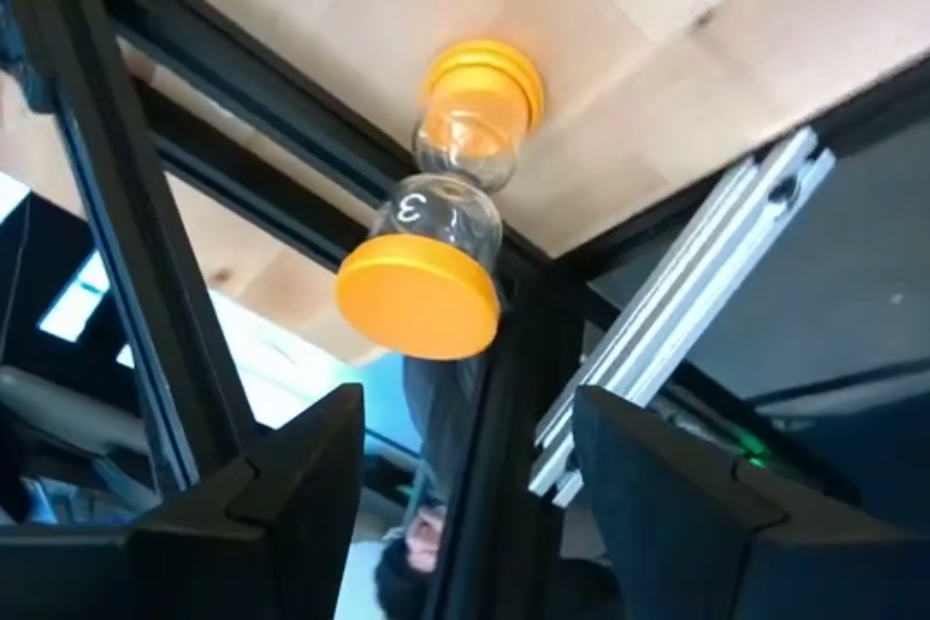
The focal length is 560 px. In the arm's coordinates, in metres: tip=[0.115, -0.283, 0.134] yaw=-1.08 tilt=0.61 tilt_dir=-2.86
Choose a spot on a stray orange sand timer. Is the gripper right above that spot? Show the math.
Stray orange sand timer: pixel (448, 207)
Spot straight below the gripper: (499, 84)
Offset right in the image ≈ -0.010 m
Offset up in the image ≈ -0.004 m
Image right, in the arm's axes = (cos(yaw), sin(yaw)) = (cos(-1.08), sin(-1.08)) = (0.471, -0.882)
Image up, in the arm's axes = (-sin(yaw), cos(yaw)) = (0.882, 0.471)
Move = offset right × image right + offset up × image up = -0.010 × (0.471, -0.882) + (-0.004) × (0.882, 0.471) = (-0.008, 0.007) m
Goal = tip + move = (0.115, -0.283) + (-0.008, 0.007) = (0.107, -0.276) m
Distance to move = √((-0.008)² + 0.007²) = 0.011 m
Lined up (within 0.02 m)? 0.011 < 0.02, so yes
